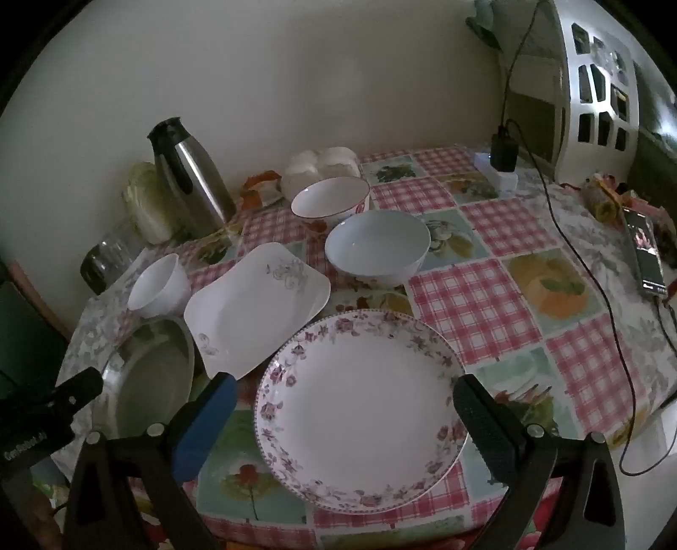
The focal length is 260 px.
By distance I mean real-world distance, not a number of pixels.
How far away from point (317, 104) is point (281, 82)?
107 mm

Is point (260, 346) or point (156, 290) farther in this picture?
point (156, 290)

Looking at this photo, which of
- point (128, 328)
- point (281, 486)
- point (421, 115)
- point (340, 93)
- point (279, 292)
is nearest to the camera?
point (281, 486)

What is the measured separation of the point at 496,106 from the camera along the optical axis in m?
0.486

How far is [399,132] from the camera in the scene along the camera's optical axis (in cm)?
56.1

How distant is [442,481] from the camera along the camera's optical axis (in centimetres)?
15.6

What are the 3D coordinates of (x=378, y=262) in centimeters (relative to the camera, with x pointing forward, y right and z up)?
(28.7, 3.9, 3.9)

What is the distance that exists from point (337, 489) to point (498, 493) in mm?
131

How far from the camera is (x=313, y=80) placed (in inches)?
17.64

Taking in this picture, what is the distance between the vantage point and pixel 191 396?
0.846 ft

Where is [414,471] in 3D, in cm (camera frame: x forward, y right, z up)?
(16.0, 5.4, -13.2)

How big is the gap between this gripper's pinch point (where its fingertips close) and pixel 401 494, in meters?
0.114

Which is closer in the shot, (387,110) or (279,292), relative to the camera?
(279,292)

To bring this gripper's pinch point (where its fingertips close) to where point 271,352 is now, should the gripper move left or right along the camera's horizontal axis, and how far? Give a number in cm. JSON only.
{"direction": "left", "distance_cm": 7.1}

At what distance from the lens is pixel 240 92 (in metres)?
0.442

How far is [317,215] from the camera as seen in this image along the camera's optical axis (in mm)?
354

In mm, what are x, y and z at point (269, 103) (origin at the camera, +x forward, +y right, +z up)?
(477, -175, 466)

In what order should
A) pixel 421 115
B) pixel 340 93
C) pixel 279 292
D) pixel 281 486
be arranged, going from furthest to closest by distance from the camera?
pixel 421 115 > pixel 340 93 > pixel 279 292 > pixel 281 486

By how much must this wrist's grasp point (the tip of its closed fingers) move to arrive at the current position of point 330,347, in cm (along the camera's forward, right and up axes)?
(12.5, -1.3, -1.2)

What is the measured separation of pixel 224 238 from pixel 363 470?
45.8 centimetres

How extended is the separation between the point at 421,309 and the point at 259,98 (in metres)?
0.597

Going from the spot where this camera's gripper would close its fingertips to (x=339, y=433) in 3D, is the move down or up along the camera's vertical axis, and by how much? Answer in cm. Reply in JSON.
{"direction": "down", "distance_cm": 8.0}

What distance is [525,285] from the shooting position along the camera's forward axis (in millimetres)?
253

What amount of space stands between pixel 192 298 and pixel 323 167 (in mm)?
311

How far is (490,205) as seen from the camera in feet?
1.172

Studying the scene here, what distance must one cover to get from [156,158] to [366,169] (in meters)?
0.455

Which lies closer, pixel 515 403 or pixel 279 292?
pixel 515 403
